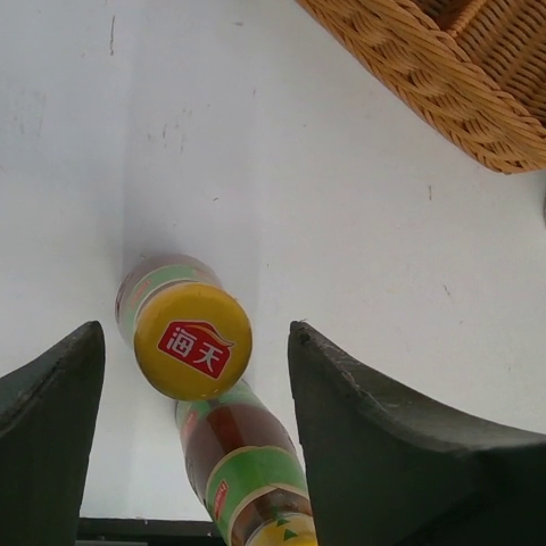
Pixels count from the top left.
1. How far is it, along the gripper's heading, from the fingertips to the brown wicker divided tray at (537, 79), in cm?
Around 24.1 centimeters forward.
2. My fingers vs the slim sauce bottle at (246, 477): how far apart, left to right, in cm?
My estimate is 1.8 centimeters to the right.
3. Do you need to move left to be aligned with the brown wicker divided tray at (537, 79)?
nope
4. Please report the distance between the lens and the slim sauce bottle at (246, 477). Answer in cm.
17.8 centimeters.
